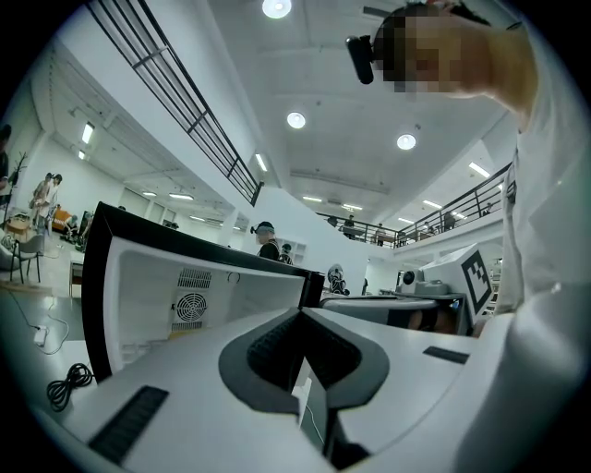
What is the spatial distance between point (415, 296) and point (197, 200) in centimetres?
491.8

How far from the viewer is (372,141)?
10.990 ft

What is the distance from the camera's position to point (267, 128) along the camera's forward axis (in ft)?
11.397

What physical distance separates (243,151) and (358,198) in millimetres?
4972

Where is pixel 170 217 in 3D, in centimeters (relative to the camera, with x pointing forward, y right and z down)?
(395.4, -459.3, -75.9)

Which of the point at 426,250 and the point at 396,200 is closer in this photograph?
the point at 426,250

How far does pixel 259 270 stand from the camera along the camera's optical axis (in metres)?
0.224

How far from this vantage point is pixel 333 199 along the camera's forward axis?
6.445 metres

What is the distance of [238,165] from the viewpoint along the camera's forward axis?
11.161 feet

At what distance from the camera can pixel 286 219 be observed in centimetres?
415.3

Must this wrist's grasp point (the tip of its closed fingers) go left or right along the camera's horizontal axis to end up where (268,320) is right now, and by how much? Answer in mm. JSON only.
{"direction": "left", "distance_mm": 28}

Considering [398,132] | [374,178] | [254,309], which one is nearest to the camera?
[254,309]

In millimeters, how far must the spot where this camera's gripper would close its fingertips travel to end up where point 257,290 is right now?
360

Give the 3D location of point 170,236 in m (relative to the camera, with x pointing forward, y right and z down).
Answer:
(0.107, -0.123, -0.003)

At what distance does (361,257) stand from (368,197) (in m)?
3.165

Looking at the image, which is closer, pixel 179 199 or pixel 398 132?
pixel 398 132

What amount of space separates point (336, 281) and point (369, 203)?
448.0 centimetres

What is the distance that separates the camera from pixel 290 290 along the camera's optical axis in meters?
0.376

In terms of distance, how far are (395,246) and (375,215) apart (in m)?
1.805

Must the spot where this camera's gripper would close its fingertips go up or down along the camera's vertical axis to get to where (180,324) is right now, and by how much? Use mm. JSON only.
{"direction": "down", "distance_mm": 168}

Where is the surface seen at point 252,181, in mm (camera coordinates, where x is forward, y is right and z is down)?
(4261, -1497, -1874)

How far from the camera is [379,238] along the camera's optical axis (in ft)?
17.632

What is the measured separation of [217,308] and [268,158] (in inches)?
200.94

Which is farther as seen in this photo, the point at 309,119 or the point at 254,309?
the point at 309,119

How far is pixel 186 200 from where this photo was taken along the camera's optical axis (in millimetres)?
3634

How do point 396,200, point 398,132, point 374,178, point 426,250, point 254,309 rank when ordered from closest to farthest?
point 254,309 → point 398,132 → point 426,250 → point 374,178 → point 396,200

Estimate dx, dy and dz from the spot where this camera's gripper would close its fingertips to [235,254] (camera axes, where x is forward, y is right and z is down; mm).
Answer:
(69, -92, -32)
